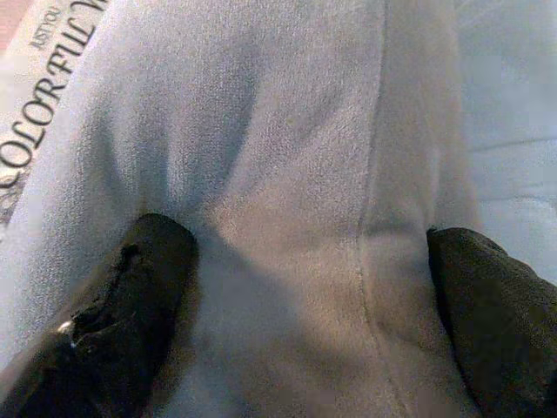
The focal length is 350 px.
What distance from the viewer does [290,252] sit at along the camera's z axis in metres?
0.085

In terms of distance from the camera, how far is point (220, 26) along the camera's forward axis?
79 mm

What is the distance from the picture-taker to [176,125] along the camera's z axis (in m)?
0.085

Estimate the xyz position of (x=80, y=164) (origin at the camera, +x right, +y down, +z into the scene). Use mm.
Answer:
(-47, -10, 82)

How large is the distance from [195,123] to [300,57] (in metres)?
0.029

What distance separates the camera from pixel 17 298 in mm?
79

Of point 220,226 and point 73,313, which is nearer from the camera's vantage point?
point 73,313

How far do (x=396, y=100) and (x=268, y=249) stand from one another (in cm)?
4.6

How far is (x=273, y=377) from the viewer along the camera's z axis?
0.248 ft

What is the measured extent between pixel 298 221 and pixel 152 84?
0.048 m

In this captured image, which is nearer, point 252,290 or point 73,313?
point 73,313

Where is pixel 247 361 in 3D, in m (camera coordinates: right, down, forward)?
(-0.007, 0.034, 0.078)

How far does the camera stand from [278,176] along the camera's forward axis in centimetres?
8.5

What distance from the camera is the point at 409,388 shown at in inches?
2.80

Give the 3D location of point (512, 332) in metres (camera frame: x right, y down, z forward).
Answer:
(0.043, 0.023, 0.064)

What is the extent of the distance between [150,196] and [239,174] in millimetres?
24

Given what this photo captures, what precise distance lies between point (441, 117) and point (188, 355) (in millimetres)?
87

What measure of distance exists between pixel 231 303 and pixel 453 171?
0.072 meters

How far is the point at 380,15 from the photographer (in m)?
0.076

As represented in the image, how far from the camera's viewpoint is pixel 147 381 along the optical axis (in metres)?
0.071
